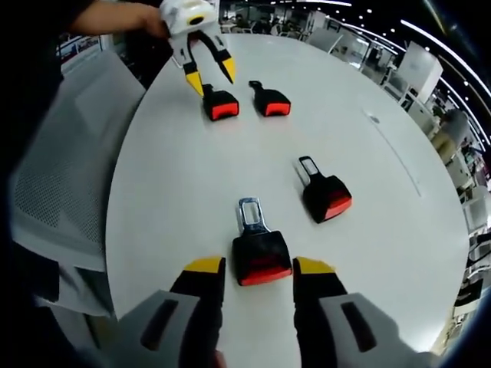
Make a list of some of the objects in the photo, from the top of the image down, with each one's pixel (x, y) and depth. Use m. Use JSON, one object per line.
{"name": "black seat belt buckle", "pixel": [268, 102], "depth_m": 0.238}
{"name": "black seat belt buckle", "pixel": [217, 105], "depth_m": 0.225}
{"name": "black seat belt buckle", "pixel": [261, 255], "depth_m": 0.131}

